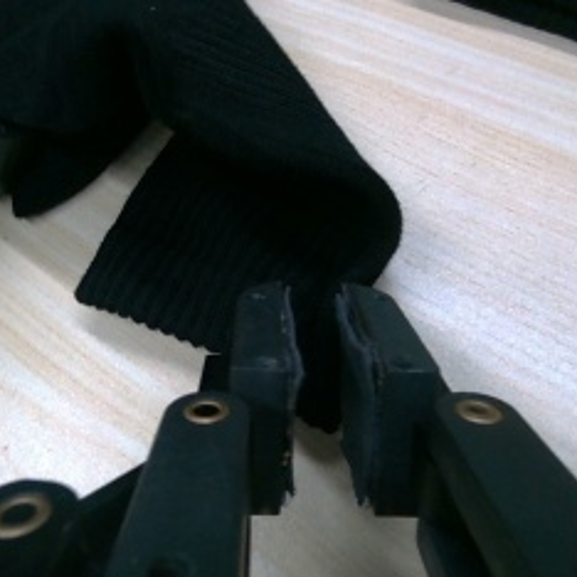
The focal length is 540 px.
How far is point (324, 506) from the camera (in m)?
0.10
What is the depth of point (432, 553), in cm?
6.7
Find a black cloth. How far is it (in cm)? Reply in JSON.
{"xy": [260, 205], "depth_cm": 11.5}
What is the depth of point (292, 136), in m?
0.11
